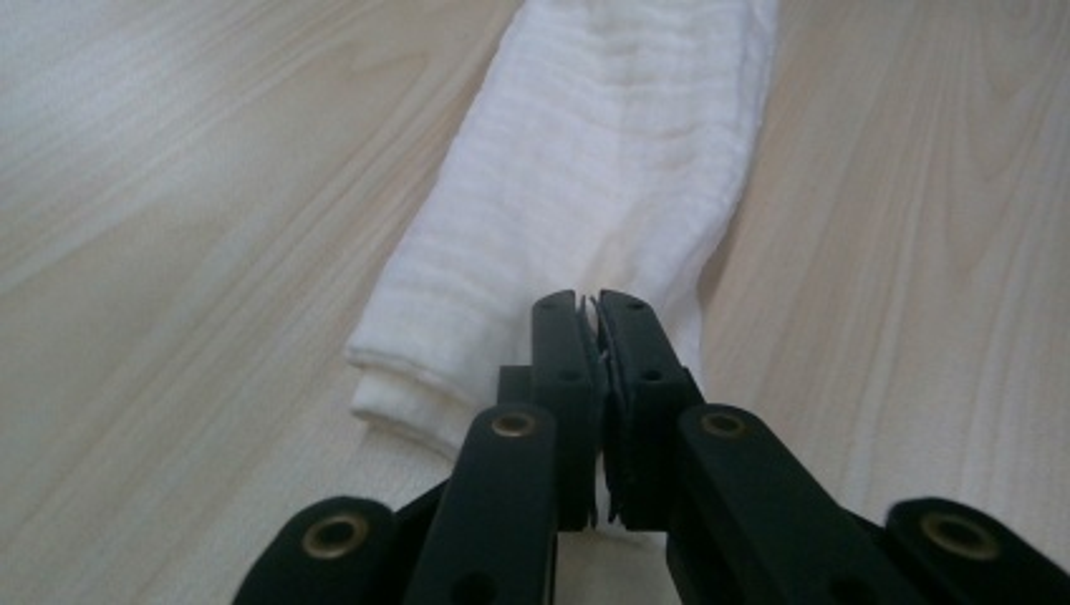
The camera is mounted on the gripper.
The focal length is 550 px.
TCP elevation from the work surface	1.5 centimeters
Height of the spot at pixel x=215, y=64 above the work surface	0.0 centimeters
